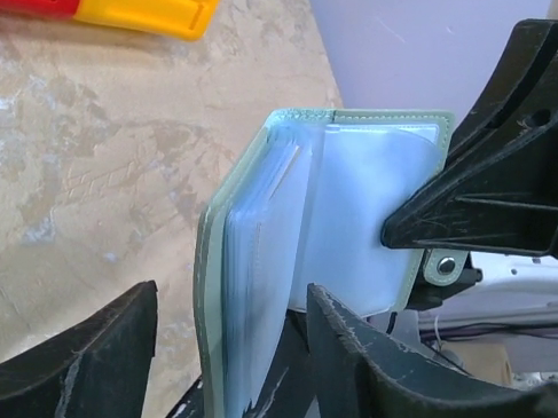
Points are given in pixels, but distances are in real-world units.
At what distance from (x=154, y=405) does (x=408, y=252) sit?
7.22 inches

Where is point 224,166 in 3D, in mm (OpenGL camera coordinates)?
(-49, 37, -394)

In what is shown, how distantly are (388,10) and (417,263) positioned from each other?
1.775 feet

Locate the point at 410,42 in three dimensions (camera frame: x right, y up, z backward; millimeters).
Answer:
(189, 239, -658)

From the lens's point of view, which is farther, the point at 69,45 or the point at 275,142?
the point at 69,45

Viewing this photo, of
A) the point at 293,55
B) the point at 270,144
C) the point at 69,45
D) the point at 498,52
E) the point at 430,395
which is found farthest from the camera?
the point at 498,52

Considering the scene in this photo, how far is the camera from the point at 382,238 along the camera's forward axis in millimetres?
200

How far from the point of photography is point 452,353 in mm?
781

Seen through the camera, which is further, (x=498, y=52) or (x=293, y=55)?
(x=498, y=52)

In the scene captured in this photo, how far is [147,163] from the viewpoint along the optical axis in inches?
12.31

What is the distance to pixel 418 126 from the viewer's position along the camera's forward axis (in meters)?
0.186

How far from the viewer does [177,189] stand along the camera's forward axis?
334 millimetres

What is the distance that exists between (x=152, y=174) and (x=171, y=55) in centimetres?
11.0

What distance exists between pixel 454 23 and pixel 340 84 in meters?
0.178

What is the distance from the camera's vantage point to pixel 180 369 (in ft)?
0.979

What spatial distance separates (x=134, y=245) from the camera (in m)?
0.286

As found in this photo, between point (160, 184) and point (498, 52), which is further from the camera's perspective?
point (498, 52)

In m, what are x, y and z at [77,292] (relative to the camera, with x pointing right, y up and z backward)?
(-0.113, -0.047, -0.243)

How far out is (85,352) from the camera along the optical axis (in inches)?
3.33

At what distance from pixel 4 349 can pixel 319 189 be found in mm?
167

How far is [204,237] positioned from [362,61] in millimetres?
638

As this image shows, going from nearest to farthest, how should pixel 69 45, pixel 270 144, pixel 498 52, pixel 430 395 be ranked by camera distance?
1. pixel 430 395
2. pixel 270 144
3. pixel 69 45
4. pixel 498 52

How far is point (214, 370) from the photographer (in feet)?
0.398
